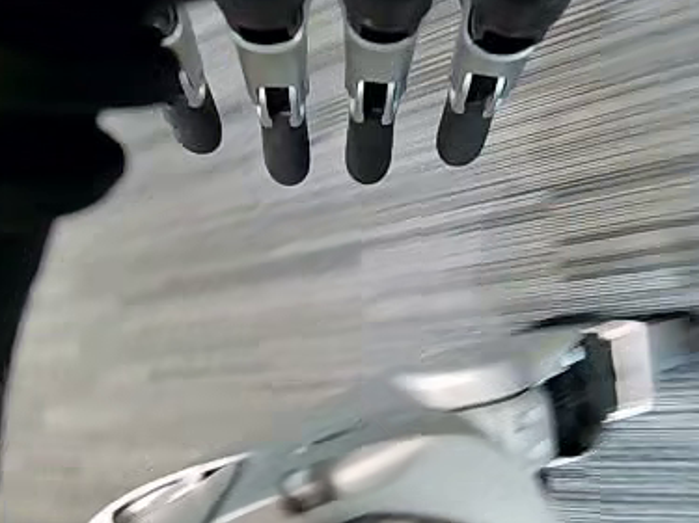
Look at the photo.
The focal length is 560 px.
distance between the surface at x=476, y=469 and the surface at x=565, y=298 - 44 cm
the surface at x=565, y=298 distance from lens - 55 cm
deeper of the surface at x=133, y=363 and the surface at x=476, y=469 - the surface at x=133, y=363
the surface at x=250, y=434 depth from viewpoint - 68 cm
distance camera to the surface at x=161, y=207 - 78 cm
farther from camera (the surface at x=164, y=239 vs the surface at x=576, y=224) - the surface at x=164, y=239
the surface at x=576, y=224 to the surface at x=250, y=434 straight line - 44 cm
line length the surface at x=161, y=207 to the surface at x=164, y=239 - 4 cm
